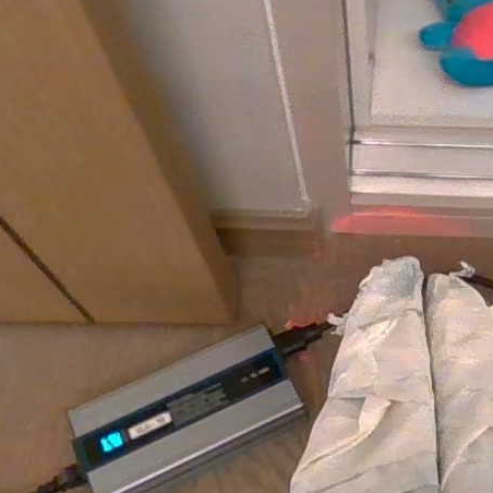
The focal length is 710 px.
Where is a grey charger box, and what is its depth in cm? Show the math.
Pixel: (218, 398)
Endpoints: (78, 465), (286, 371)
Apparent span = sqrt((286 - 78)^2 + (465 - 371)^2) = 228 px
Real span: about 22.3 cm
Depth = focal length * real span / apparent span = 710 * 22.3 / 228 = 69.4 cm
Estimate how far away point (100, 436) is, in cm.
70.9
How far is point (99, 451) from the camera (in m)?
0.703
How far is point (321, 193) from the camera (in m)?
0.784
